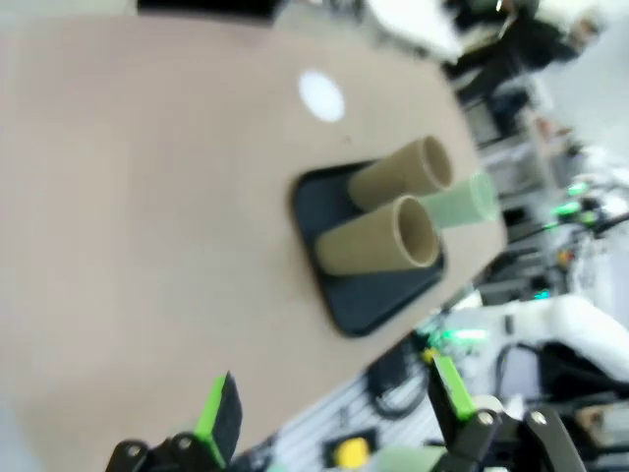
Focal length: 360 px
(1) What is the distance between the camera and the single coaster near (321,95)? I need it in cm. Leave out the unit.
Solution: 59.8
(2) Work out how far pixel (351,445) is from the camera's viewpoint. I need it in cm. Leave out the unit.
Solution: 61.7
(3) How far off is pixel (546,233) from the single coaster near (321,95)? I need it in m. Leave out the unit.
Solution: 1.933
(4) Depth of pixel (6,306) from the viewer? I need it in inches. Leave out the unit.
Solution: 10.2
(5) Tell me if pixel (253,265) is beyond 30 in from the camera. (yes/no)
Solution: no
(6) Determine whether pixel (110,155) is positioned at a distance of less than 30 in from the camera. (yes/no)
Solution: yes
